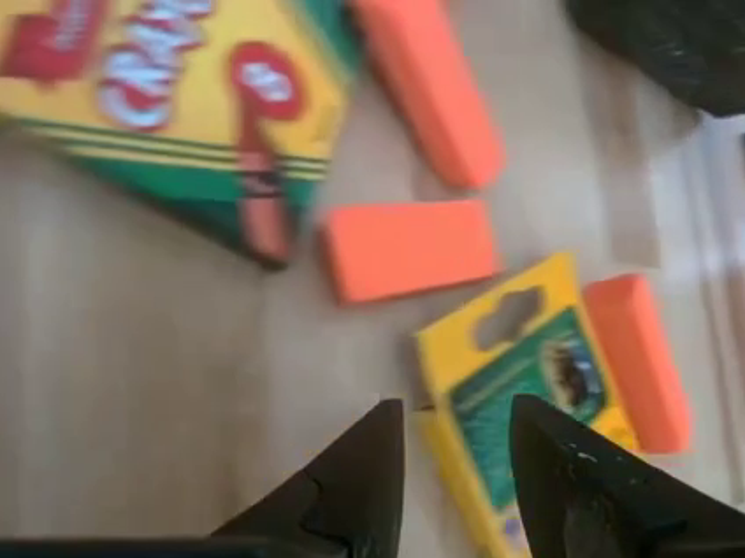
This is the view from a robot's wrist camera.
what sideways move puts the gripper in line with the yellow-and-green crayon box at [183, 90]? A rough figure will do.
Left by 0.05 m
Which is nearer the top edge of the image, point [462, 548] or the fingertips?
The fingertips
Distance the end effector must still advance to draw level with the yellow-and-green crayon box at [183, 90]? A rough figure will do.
0.02 m
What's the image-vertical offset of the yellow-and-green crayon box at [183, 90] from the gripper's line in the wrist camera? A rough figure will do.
Up by 0.06 m
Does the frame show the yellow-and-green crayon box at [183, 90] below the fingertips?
No
